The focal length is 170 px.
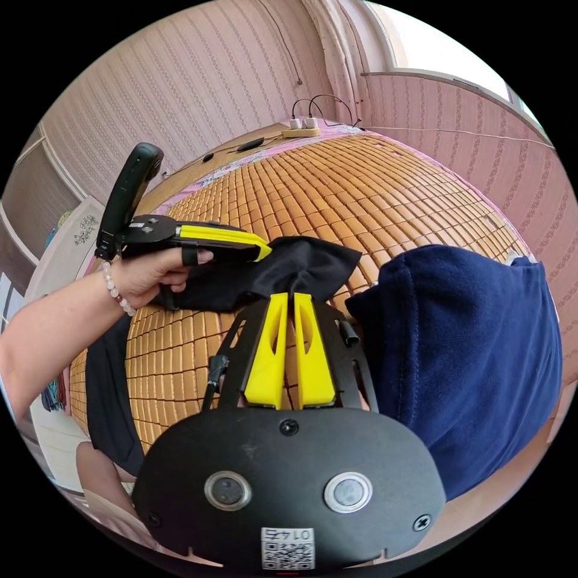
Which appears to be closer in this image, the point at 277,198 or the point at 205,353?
the point at 205,353

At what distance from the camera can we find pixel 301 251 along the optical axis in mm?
207

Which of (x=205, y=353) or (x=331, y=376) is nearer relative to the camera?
(x=331, y=376)

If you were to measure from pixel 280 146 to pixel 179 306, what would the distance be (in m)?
0.702

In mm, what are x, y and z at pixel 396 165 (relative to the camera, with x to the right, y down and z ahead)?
(255, -308, 280)

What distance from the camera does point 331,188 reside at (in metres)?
0.280

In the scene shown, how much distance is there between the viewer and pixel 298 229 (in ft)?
0.808

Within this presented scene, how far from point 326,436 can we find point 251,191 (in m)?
0.443

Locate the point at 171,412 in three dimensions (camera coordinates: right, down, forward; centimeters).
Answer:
(-16.9, 16.8, 17.3)

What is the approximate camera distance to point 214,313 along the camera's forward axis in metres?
0.221

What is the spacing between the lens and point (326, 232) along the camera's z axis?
22.9cm

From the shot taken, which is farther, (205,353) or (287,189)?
(287,189)

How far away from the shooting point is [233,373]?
0.214 feet

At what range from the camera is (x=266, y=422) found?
4.5 cm

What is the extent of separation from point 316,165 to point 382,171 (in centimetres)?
15.9

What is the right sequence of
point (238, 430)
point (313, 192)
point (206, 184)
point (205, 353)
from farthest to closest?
1. point (206, 184)
2. point (313, 192)
3. point (205, 353)
4. point (238, 430)

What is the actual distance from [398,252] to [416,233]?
0.051 meters

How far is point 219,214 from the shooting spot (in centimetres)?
35.3

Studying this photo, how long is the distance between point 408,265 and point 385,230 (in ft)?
0.519

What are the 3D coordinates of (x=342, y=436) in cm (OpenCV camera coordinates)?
(1.6, 4.4, 4.0)

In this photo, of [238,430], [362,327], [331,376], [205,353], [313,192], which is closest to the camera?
[238,430]

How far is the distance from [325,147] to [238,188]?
0.309 metres

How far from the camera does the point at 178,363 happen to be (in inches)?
8.04
